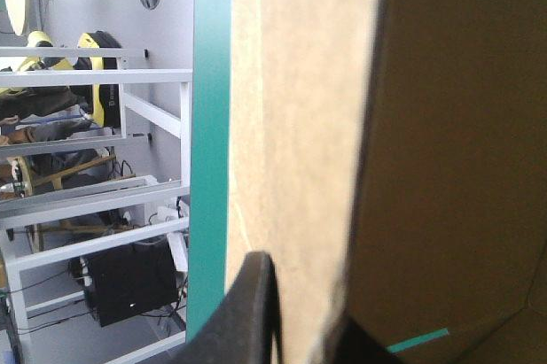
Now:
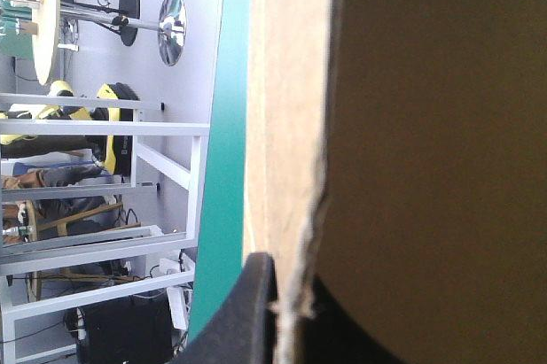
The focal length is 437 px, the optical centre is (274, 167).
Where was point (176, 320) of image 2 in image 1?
[179, 263]
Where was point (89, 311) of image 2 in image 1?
[93, 259]
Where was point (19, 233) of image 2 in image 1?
[15, 189]
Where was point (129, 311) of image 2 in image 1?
[132, 257]
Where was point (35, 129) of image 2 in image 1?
[17, 81]
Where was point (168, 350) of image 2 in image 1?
[173, 291]
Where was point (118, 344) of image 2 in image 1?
[124, 288]
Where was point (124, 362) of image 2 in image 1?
[131, 305]
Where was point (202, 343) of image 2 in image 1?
on the gripper
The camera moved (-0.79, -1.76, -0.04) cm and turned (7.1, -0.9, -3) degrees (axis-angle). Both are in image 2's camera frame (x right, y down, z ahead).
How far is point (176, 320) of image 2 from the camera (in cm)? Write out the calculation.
Same point in image 1: (179, 263)
Lens distortion: small
Corrected for the turn = (179, 263) rotated by (-7.1, 0.9, 3) degrees = (176, 316)
Disparity in y = 316 - 320 = -4 px, too small to triangulate
Estimated depth ~ 304.8 cm
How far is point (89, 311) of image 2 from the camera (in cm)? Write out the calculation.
Same point in image 1: (93, 259)
Lens distortion: small
Corrected for the turn = (93, 259) rotated by (-7.1, 0.9, 3) degrees = (89, 307)
Disparity in y = 307 - 311 = -4 px, too small to triangulate
Estimated depth ~ 275.6 cm
